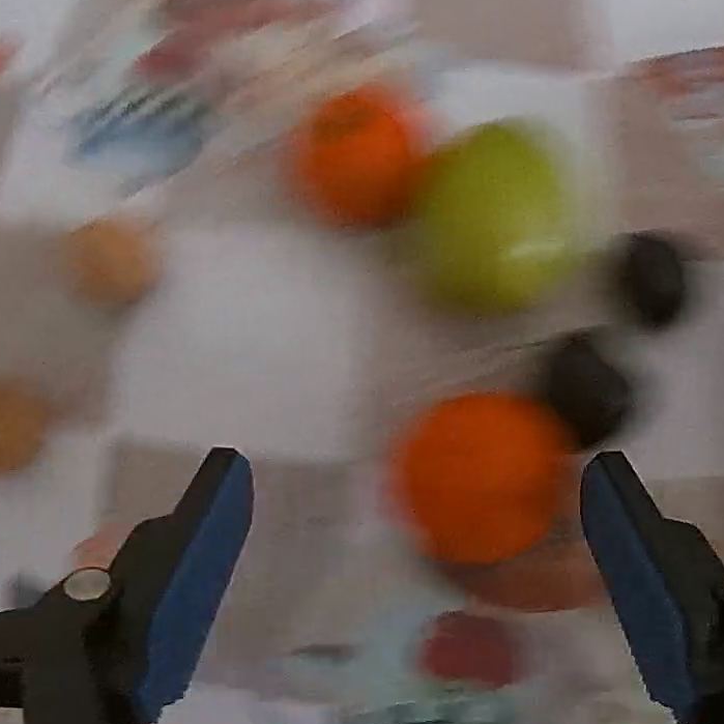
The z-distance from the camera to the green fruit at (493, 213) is 13.8 cm.
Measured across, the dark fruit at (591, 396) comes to 1.7 cm.
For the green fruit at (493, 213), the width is 3.6 cm.
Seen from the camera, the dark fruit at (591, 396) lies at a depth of 13.7 cm.
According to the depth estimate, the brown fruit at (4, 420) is 13.7 cm from the camera.
